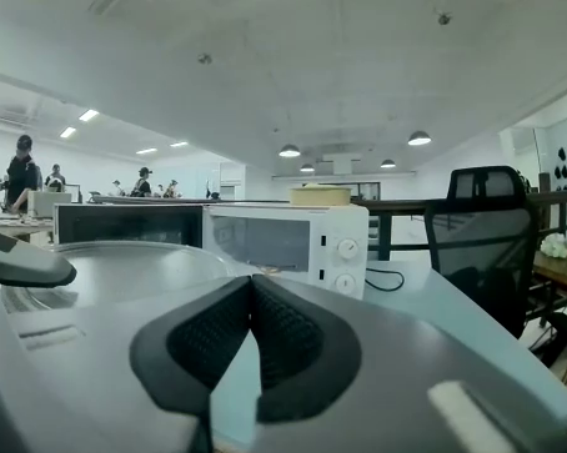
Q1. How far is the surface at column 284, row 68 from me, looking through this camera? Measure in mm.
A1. 2539 mm

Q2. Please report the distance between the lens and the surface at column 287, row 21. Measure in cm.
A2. 165.4 cm

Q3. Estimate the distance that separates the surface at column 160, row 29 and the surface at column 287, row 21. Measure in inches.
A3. 72.6 in

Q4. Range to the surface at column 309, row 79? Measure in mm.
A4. 2841 mm

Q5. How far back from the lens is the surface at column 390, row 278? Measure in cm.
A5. 65.4 cm

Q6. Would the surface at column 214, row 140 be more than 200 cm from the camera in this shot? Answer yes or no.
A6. Yes

